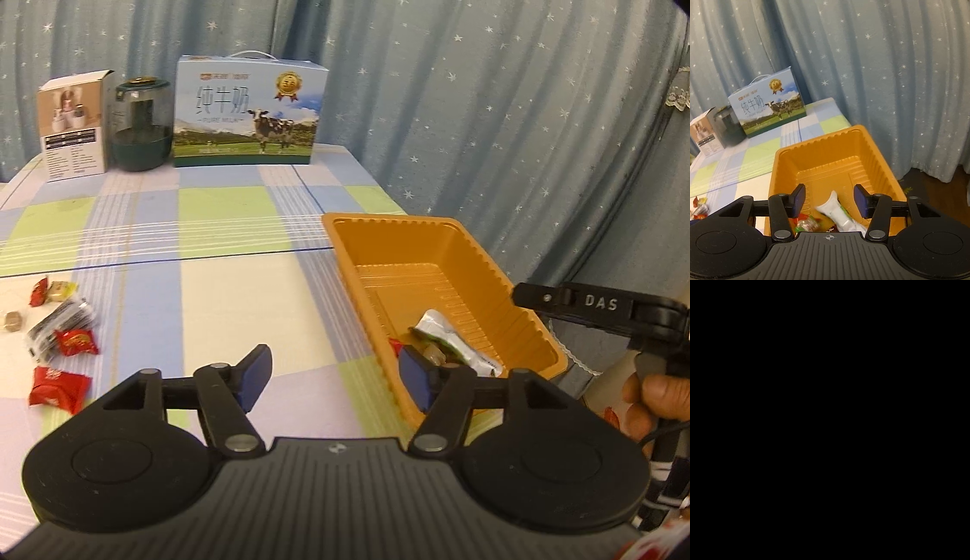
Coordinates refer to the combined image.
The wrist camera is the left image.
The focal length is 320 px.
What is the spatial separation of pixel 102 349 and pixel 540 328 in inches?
18.26

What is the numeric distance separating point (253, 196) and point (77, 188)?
12.95 inches

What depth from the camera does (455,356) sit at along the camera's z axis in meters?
0.316

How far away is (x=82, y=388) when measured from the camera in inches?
8.00

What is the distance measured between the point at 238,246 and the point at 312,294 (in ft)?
0.384

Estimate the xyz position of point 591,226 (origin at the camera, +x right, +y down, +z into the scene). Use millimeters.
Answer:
(968, -173, 939)

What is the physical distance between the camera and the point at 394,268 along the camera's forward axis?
0.437 m

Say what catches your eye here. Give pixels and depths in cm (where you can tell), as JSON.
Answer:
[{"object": "checked tablecloth", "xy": [194, 241], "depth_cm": 38.8}, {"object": "small white box", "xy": [75, 127]}, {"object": "dark green jar", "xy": [137, 125], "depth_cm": 43.3}, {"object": "orange plastic tray", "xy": [495, 280], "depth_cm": 37.5}, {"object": "white-green snack packet", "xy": [452, 340], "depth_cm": 32.5}, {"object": "dark packet", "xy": [60, 325]}]

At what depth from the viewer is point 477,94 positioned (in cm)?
71.5

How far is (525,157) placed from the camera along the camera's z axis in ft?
2.839

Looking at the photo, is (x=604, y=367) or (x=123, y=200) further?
(x=604, y=367)

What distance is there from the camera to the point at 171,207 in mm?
431

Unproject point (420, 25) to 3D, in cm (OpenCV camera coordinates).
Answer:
(20.1, -59.5, 59.5)

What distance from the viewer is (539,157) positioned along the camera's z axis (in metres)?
0.840

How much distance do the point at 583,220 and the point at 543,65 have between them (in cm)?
61.8

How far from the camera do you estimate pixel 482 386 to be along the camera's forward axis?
88mm

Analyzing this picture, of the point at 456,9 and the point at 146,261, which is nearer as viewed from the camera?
the point at 146,261

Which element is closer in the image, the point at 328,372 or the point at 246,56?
the point at 328,372
